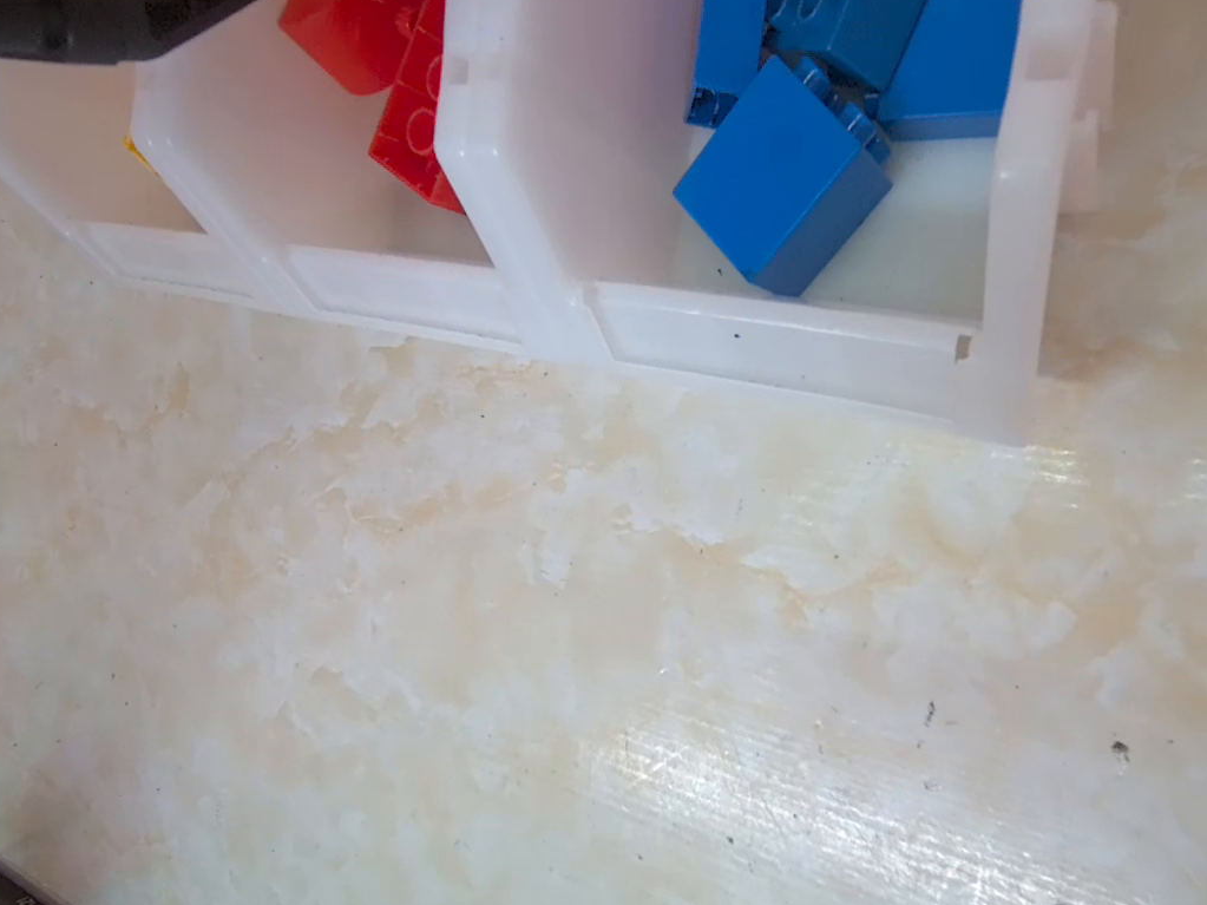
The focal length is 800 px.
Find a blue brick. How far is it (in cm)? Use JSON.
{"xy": [949, 90], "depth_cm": 18.3}
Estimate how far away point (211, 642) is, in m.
0.361
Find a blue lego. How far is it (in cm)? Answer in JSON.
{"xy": [784, 183], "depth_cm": 18.6}
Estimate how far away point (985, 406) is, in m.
0.167
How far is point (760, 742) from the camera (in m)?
0.238
